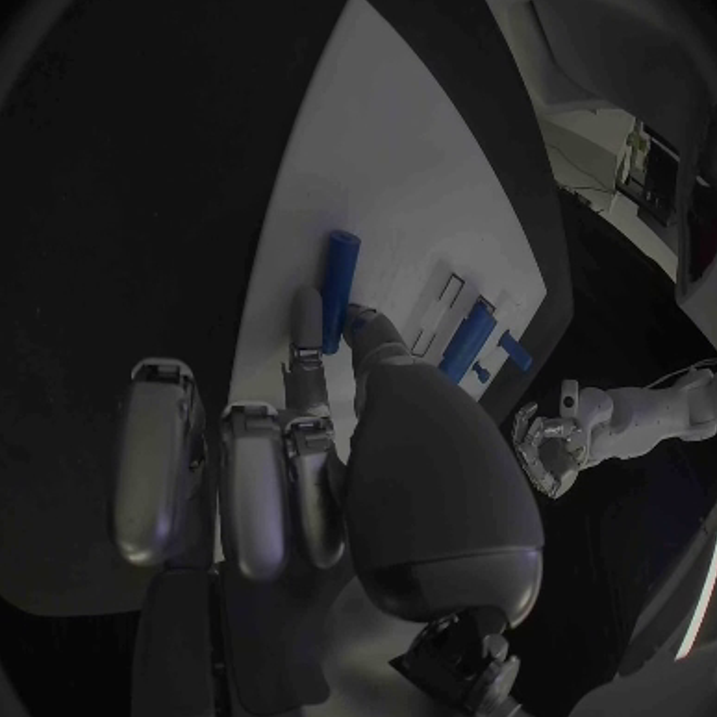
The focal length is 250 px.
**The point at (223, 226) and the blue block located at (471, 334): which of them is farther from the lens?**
the blue block located at (471, 334)

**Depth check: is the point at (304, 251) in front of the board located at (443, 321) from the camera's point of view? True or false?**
true

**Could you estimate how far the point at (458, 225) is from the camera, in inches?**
6.0 inches

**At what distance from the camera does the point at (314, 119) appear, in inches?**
3.2 inches

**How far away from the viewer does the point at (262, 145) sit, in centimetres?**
8.0 centimetres

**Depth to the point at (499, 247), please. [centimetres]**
19.1 centimetres

